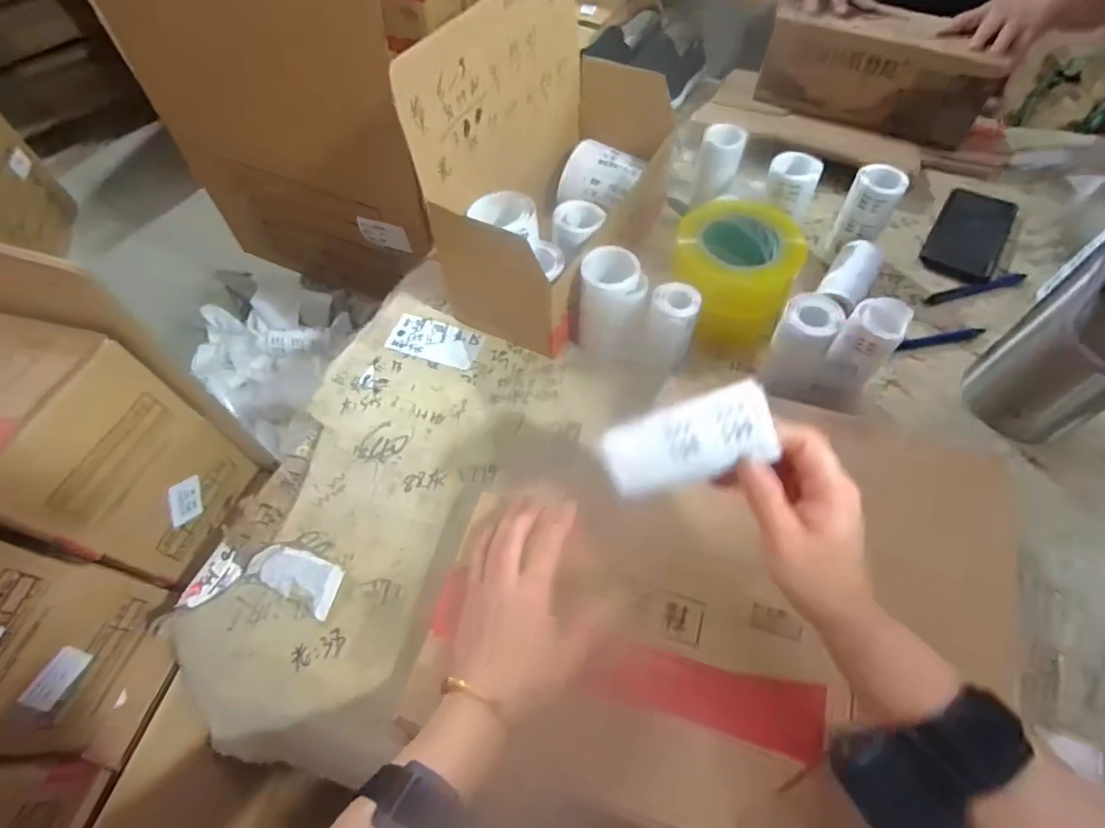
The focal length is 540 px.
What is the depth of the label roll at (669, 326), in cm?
51.9
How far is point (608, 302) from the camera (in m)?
0.499
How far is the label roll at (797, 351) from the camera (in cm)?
48.7
